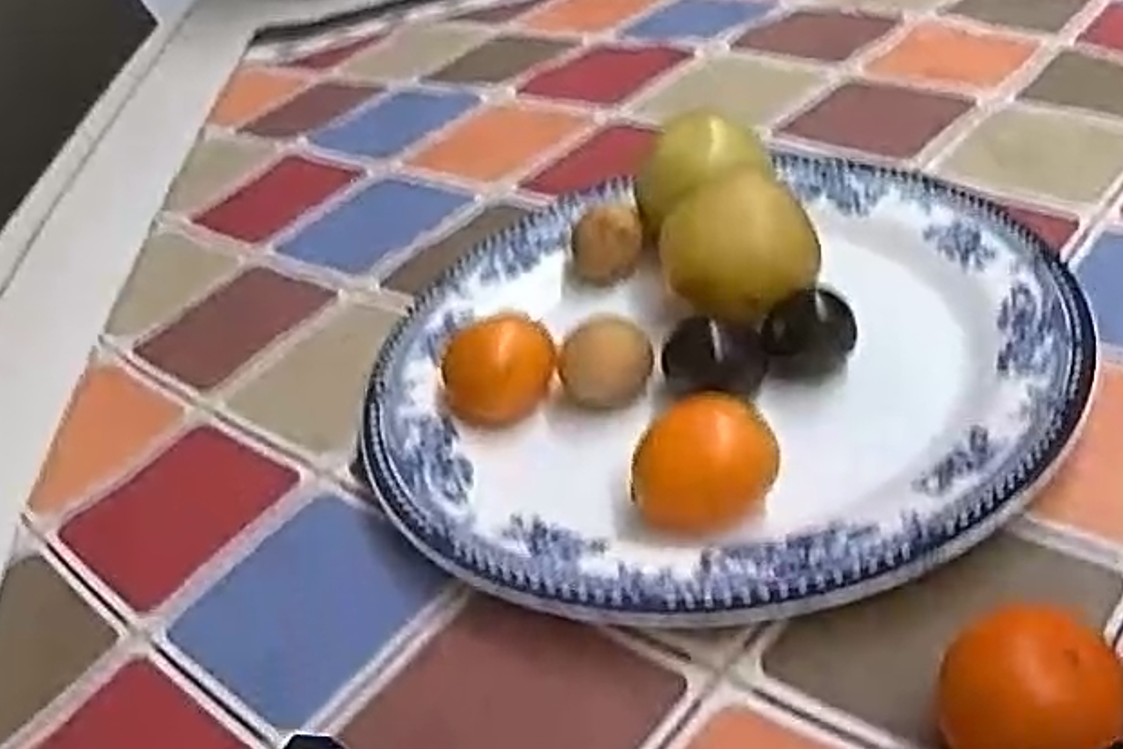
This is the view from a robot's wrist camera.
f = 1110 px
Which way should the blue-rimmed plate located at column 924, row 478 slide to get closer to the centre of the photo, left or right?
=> left
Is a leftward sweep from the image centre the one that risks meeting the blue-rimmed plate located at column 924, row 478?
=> no
